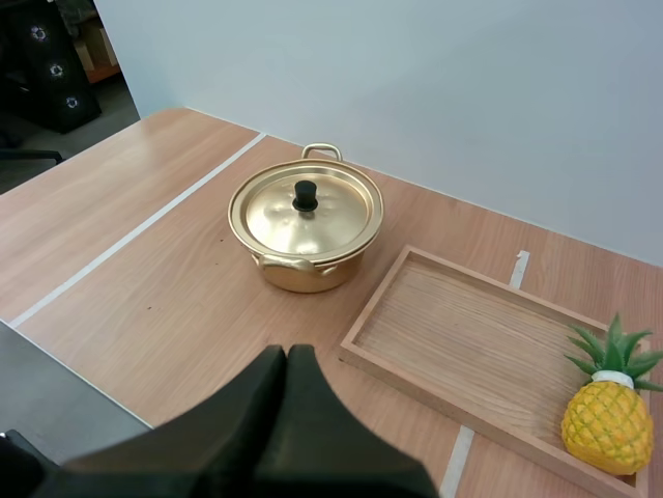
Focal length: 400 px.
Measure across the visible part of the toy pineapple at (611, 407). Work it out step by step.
Real span ≈ 13.3 cm
Endpoints: (607, 471), (619, 316)
Span in pixels = √((619 - 607)² + (471 - 316)²) = 155 px
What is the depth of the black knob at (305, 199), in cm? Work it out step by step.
Real span ≈ 3.2 cm
Endpoints: (305, 181), (305, 211)
Span in pixels = 211 - 181 = 30 px
Depth = focal length × real span / span in pixels = 400 × 3.2 / 30 = 42.7 cm
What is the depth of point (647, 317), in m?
0.44
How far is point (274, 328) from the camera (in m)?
0.42
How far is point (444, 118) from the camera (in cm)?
51.1
